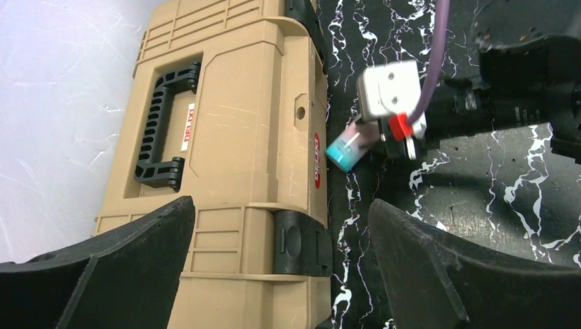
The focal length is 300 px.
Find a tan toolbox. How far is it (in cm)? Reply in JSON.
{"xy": [223, 142], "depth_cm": 27.6}
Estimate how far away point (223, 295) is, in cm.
22.4
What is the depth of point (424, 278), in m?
0.090
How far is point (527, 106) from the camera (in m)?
0.242
